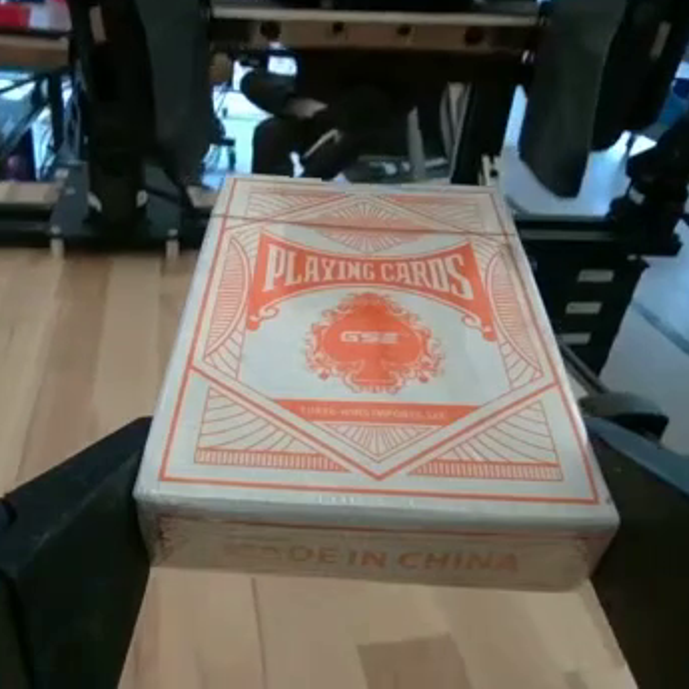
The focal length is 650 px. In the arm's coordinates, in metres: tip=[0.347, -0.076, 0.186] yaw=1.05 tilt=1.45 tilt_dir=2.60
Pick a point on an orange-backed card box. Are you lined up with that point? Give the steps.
Orange-backed card box: at (370, 448)
Spot straight below the gripper: (369, 448)
Error right in the image ≈ -0.003 m
Error up in the image ≈ -0.013 m
Image right, in the arm's axes = (cos(yaw), sin(yaw)) = (cos(1.05), sin(1.05)) = (0.498, 0.867)
Image up, in the arm's axes = (-sin(yaw), cos(yaw)) = (-0.867, 0.498)
Move = error right · image right + error up · image up = -0.003 · (0.498, 0.867) + (-0.013) · (-0.867, 0.498) = (0.010, -0.009) m
Target = tip + move = (0.347, -0.076) + (0.010, -0.009) = (0.357, -0.085) m
Length of the move = √(0.010² + (-0.009)²) = 0.013 m
Lined up (within 0.02 m)? 0.013 < 0.02, so yes
